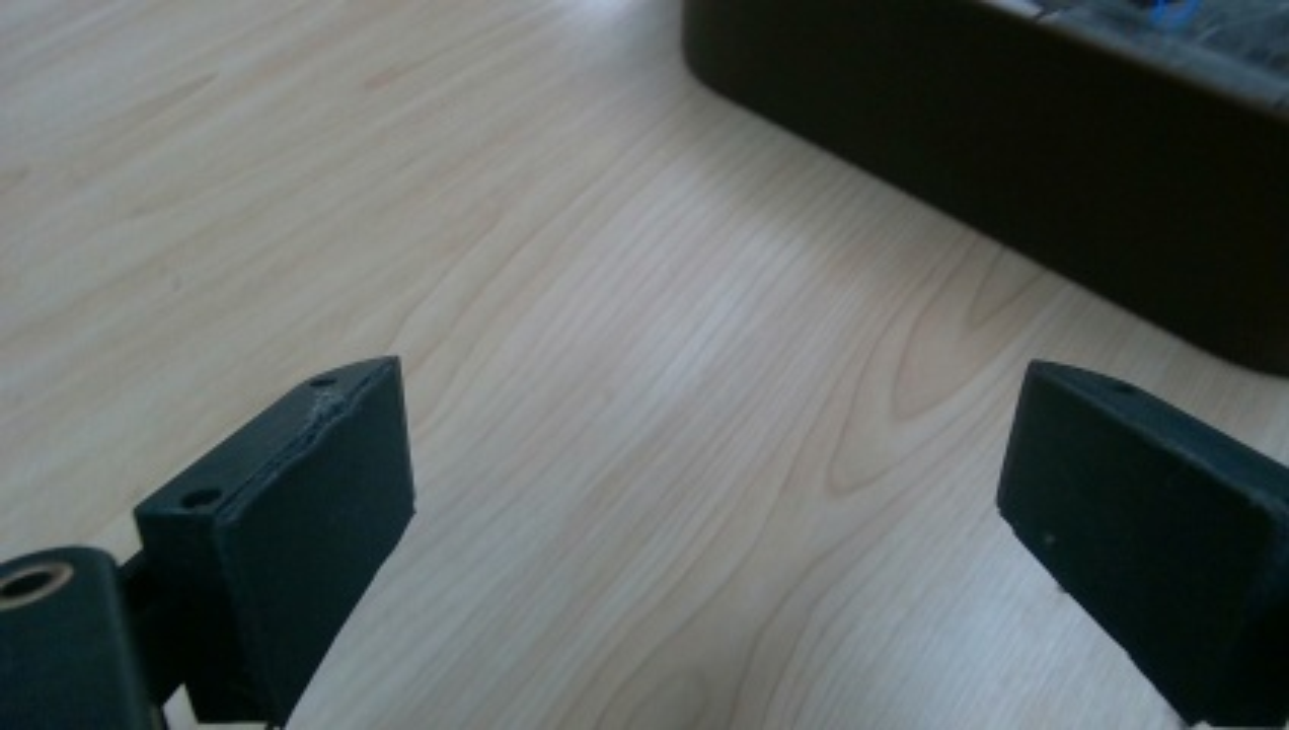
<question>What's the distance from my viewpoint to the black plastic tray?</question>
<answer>16.0 centimetres.</answer>
